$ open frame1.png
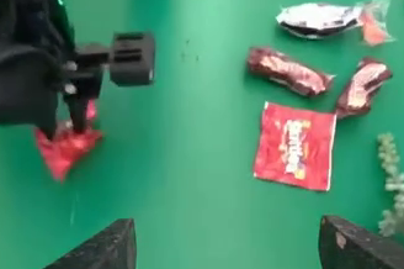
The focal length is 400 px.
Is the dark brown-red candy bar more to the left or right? right
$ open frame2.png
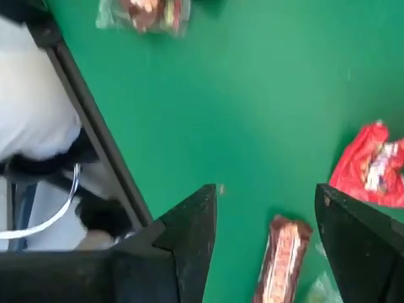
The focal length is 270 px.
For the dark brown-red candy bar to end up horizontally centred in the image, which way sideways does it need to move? left
